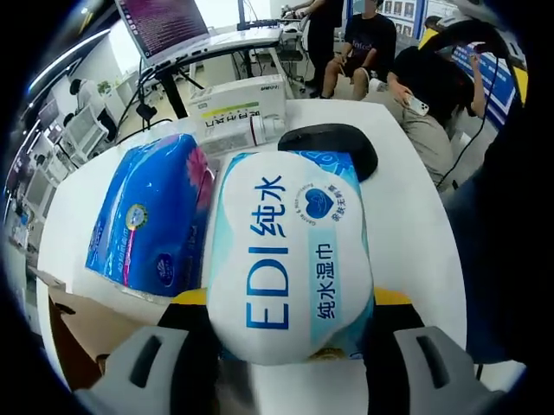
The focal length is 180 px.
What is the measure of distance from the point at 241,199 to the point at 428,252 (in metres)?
0.164

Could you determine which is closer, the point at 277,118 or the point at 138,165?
the point at 138,165

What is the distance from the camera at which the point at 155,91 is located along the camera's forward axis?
2.269m

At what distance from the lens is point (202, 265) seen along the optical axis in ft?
0.444

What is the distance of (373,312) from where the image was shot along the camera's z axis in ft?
0.237

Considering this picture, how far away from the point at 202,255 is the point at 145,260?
0.183ft

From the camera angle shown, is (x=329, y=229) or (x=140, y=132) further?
(x=140, y=132)

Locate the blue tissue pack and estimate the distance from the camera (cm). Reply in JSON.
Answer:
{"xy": [151, 216], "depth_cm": 9.9}

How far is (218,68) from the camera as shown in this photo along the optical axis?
5.343 ft

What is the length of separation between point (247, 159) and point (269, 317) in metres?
0.087

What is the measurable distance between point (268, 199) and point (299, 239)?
0.025 meters

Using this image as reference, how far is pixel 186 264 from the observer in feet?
0.406

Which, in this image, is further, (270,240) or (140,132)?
(140,132)

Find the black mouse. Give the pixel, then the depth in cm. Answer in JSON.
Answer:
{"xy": [333, 143], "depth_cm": 15.0}

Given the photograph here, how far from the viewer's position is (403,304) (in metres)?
0.073

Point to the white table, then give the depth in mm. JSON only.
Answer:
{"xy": [407, 216], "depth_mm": 148}

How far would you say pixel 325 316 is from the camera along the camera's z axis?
65 millimetres

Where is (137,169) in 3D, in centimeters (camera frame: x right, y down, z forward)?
(-12.1, -3.3, 10.7)

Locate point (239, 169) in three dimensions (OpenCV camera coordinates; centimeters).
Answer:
(-2.8, -2.4, 10.2)

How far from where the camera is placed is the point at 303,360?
0.195ft
